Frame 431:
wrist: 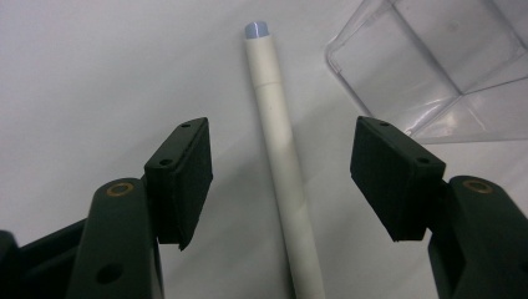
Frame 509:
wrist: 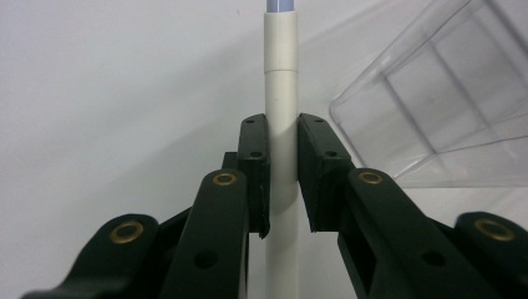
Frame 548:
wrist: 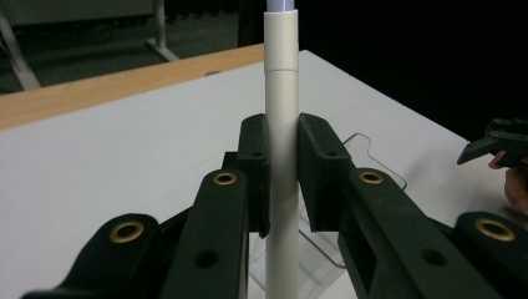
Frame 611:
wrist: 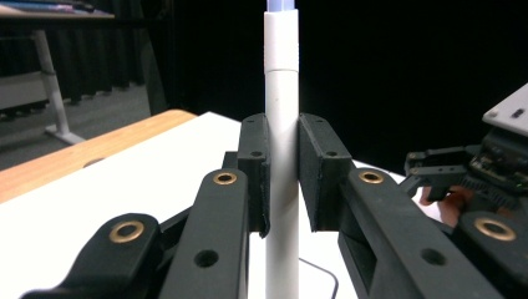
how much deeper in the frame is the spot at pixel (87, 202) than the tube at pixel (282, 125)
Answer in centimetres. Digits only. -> 21.3
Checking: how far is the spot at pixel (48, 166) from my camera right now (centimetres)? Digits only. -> 38.9
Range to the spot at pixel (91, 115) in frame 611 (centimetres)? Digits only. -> 187.0
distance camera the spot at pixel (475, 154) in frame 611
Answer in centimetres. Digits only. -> 25.4
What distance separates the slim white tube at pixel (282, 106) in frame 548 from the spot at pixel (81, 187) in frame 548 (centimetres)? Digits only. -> 25.8
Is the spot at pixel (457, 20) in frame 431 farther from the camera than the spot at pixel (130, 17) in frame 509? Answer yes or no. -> no
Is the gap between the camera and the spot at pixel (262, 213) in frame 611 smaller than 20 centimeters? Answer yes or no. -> yes
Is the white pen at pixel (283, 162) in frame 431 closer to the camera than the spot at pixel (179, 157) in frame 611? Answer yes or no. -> yes
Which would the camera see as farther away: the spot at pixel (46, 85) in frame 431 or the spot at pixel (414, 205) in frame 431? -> spot at pixel (46, 85) in frame 431
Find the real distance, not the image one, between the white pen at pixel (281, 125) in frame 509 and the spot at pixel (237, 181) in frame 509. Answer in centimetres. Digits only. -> 4.1
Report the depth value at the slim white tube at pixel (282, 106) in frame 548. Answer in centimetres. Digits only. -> 10.5
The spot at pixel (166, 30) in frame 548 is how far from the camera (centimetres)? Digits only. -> 205.0
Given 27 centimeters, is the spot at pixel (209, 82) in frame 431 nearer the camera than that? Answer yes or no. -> yes
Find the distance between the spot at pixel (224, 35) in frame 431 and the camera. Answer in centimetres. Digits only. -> 12.8
